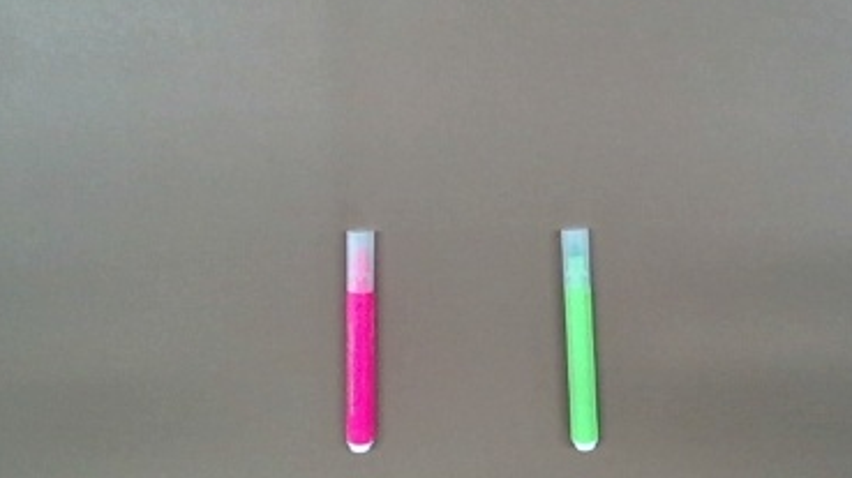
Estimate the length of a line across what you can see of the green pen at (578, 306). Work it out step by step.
Real size ≈ 13.2 cm
Edges: (575, 229), (585, 450)
Apparent size = √((585 - 575)² + (450 - 229)²) = 221 px
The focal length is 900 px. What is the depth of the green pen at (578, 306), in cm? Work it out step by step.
Depth = focal length × real size / apparent size = 900 × 13.2 / 221 = 53.8 cm
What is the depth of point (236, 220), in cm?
52.1
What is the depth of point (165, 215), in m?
0.521
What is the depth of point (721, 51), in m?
0.506
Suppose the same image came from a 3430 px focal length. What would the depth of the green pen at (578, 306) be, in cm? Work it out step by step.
Depth = focal length × real size / apparent size = 3430 × 13.2 / 221 = 204.9 cm
